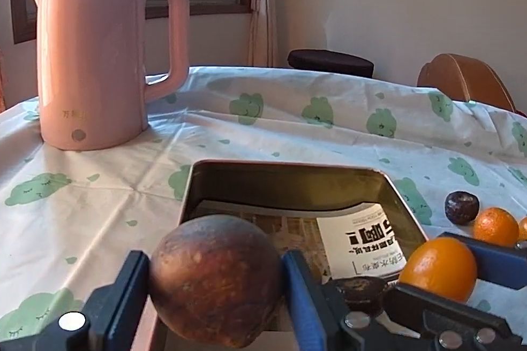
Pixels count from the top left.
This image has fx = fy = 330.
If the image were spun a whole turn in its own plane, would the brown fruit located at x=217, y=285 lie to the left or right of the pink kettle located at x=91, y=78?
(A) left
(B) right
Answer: (B) right
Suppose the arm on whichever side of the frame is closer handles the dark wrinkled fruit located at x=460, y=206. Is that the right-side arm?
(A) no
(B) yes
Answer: (B) yes
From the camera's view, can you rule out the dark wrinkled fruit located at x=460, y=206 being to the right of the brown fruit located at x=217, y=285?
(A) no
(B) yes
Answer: (A) no
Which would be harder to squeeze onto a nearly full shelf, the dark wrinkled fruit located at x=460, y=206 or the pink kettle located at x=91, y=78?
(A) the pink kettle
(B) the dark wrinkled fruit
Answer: (A) the pink kettle
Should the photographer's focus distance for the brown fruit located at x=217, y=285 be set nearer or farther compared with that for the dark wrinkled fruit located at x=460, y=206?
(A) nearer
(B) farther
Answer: (A) nearer
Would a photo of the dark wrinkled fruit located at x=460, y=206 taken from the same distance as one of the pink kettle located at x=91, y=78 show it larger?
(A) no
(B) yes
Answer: (A) no
